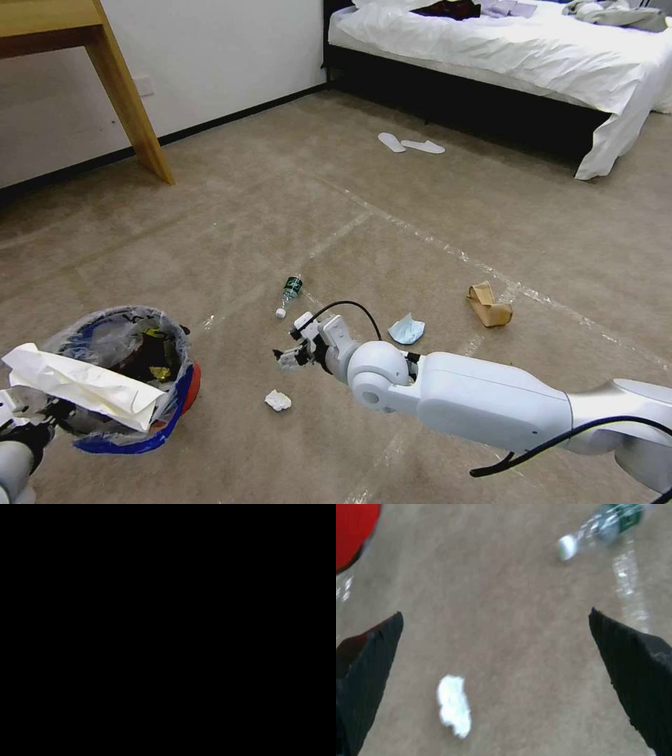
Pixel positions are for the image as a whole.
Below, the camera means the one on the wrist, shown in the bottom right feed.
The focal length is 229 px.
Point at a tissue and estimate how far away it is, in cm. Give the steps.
Pixel: (454, 706)
Endpoints: (439, 709), (468, 704)
Apparent size = sqrt((468 - 439)**2 + (709 - 704)**2) = 29 px
Physical size ~ 4.4 cm
Distance = focal length * physical size / apparent size = 229 * 4.4 / 29 = 34.7 cm
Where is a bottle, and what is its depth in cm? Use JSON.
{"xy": [605, 522], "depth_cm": 39.9}
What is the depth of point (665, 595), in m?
0.40
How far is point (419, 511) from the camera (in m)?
0.48
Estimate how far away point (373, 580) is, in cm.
42.7
